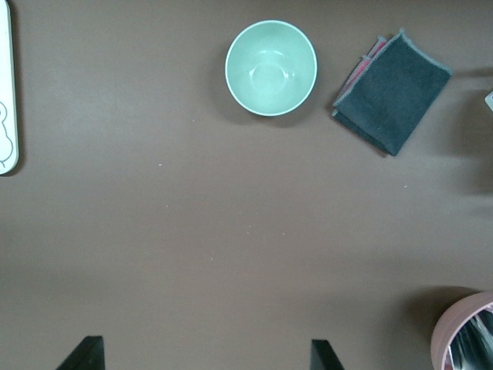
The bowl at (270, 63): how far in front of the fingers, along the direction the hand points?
~0.356 m
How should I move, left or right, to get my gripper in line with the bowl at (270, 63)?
right
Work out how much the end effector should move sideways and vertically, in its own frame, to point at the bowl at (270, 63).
0.066 m right, 0.239 m up
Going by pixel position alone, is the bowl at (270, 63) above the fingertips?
yes
